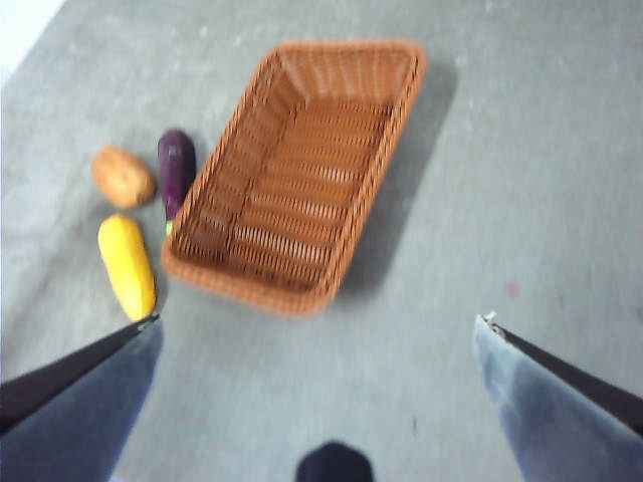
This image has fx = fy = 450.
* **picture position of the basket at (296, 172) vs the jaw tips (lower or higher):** higher
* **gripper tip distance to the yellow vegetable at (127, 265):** 42.1 centimetres
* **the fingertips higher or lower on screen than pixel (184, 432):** higher
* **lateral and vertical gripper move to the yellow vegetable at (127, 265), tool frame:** 21.9 centimetres left, 13.2 centimetres down
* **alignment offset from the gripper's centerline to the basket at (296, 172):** 3.5 centimetres left, 3.9 centimetres down
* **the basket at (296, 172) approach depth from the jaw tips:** 37.7 centimetres
